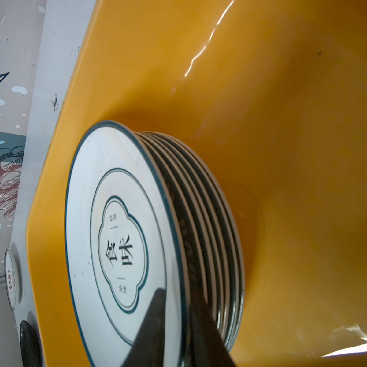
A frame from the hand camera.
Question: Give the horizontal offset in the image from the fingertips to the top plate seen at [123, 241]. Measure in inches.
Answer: Left by 1.5 in

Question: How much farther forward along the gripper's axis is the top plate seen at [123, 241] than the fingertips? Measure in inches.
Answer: 2.0 in

